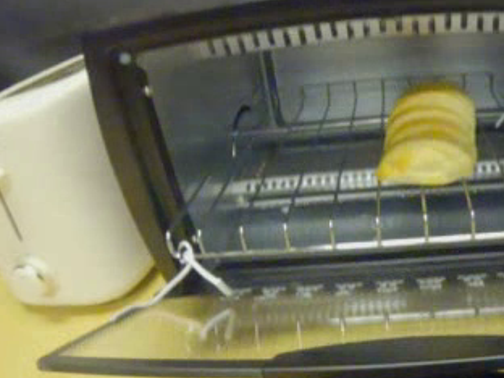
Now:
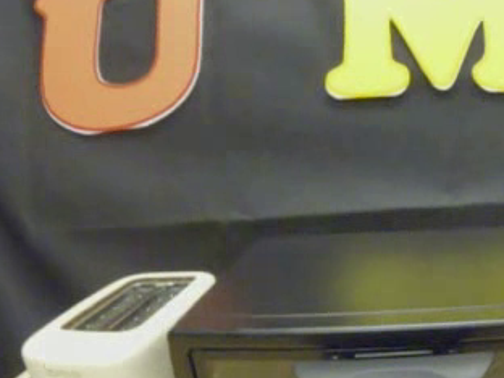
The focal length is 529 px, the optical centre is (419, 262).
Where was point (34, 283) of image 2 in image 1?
out of view
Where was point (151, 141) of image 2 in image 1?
out of view
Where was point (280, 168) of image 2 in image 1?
out of view
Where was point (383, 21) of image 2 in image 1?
out of view
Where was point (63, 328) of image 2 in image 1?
out of view
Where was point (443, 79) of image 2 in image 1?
out of view
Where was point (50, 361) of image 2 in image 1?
out of view
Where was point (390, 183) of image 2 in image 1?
out of view
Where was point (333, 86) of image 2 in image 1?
out of view
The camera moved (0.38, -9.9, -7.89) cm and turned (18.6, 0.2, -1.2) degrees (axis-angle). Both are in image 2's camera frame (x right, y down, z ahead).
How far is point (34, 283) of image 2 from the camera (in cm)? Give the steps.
In image 1: out of view, so can't triangulate
Depth ≈ 67.0 cm
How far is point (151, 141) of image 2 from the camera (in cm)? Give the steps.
In image 1: out of view, so can't triangulate
Depth ≈ 63.6 cm
